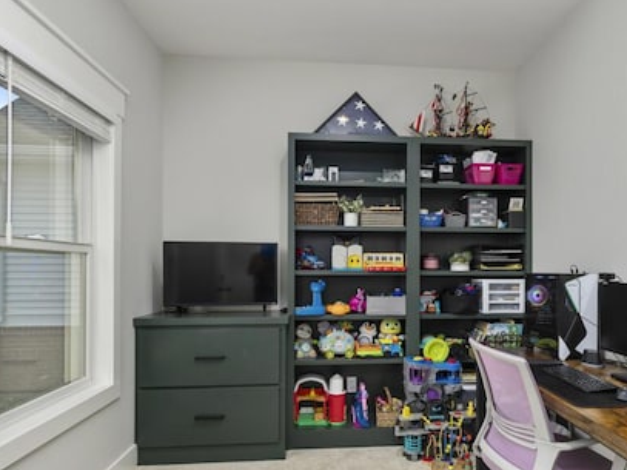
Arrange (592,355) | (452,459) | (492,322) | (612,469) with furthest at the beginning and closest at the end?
1. (492,322)
2. (452,459)
3. (592,355)
4. (612,469)

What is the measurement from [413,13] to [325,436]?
2.78 metres

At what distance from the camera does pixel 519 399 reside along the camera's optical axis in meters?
1.46

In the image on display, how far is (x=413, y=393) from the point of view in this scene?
9.13ft

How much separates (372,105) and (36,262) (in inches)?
95.1

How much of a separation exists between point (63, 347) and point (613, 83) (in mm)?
3136

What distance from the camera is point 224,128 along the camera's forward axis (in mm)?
3433

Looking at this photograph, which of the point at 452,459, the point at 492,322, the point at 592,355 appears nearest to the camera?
the point at 592,355

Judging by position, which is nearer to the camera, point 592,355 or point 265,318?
point 592,355

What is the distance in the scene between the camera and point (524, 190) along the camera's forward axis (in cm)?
305

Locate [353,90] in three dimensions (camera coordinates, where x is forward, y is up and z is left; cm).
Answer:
(342, 110, -33)

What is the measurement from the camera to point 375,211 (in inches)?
120

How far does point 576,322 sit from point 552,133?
1377 mm

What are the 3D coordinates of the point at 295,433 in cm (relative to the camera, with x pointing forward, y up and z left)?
(288, -135, 11)

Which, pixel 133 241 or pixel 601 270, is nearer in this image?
pixel 601 270

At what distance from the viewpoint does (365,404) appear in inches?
116

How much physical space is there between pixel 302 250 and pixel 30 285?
163 cm

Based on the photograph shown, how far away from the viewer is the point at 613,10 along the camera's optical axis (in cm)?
219

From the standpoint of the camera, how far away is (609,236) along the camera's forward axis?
7.07ft

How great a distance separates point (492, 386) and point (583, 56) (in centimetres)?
205

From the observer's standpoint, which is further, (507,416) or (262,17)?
(262,17)

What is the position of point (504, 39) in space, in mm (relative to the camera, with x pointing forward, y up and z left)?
(2935, 1325, -1317)

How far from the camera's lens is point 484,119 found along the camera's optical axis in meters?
3.36
